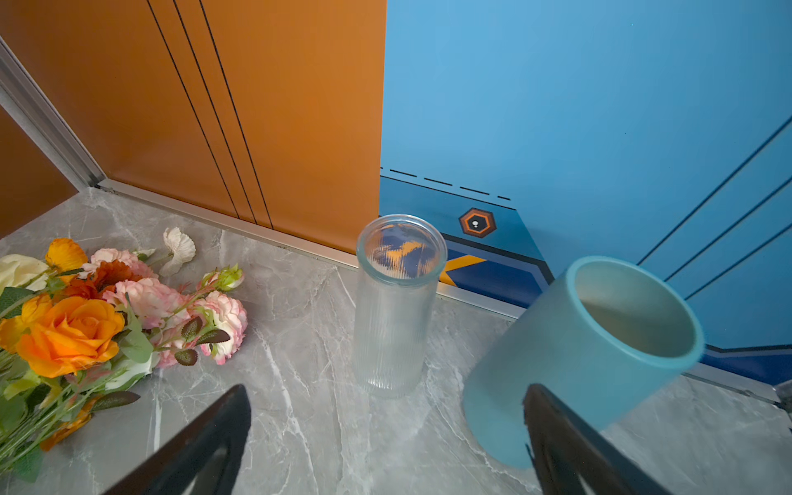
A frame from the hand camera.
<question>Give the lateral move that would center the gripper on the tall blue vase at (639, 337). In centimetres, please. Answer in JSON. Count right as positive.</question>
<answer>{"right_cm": 16.7}</answer>
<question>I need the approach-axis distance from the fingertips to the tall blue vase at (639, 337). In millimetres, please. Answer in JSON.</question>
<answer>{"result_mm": 71}</answer>
